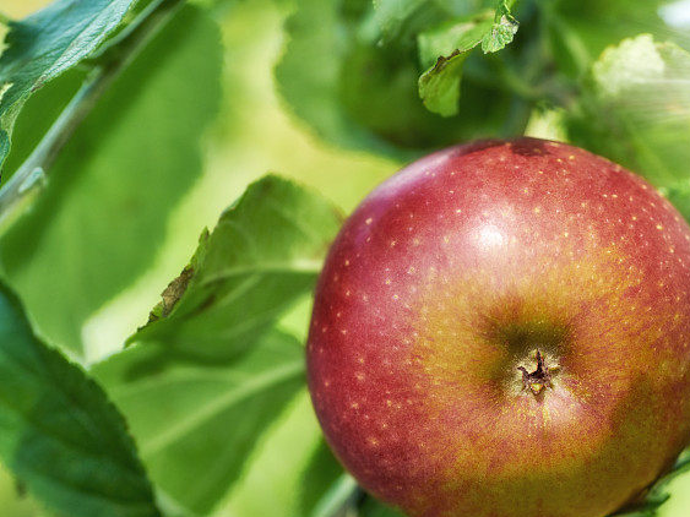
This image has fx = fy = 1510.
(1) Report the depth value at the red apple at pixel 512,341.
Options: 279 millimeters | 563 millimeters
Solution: 279 millimeters
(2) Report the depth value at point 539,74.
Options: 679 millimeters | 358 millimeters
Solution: 358 millimeters
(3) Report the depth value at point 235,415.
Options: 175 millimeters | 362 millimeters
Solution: 362 millimeters
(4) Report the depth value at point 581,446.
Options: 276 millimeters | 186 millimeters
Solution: 276 millimeters
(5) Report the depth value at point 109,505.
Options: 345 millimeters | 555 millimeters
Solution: 345 millimeters
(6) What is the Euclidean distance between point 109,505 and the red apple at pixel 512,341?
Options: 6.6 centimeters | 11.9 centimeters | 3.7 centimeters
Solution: 11.9 centimeters
